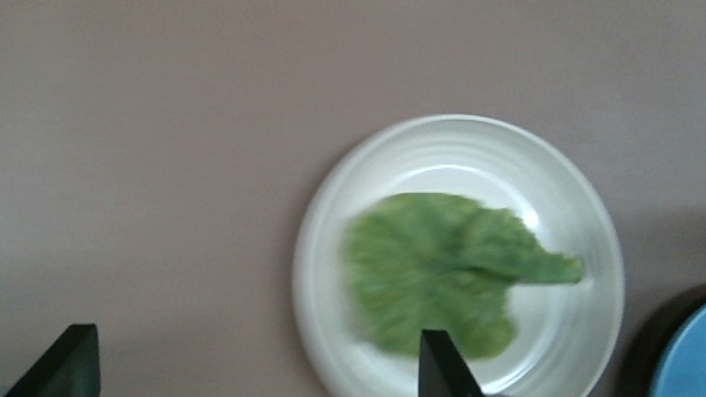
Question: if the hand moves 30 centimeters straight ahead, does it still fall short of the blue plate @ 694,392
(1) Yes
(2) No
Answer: (2)

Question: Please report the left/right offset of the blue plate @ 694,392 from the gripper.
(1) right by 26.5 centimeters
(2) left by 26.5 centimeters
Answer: (1)

